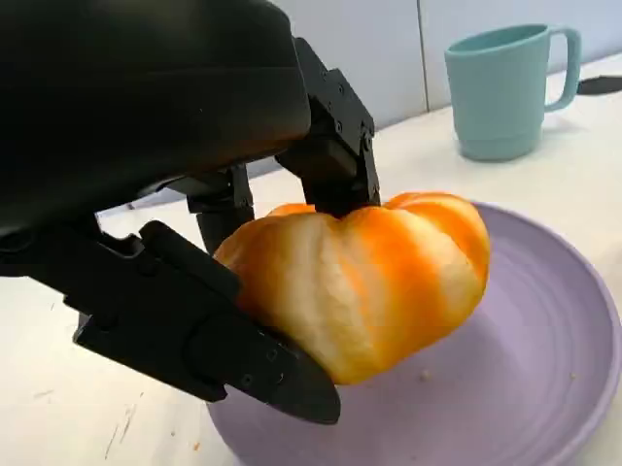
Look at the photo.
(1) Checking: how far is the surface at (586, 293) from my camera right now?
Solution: 181 mm
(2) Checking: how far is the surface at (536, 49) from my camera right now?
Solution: 287 mm
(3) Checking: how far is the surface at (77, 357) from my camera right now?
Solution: 278 mm
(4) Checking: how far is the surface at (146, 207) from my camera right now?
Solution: 475 mm
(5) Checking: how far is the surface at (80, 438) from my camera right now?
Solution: 217 mm
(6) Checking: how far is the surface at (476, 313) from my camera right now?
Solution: 210 mm
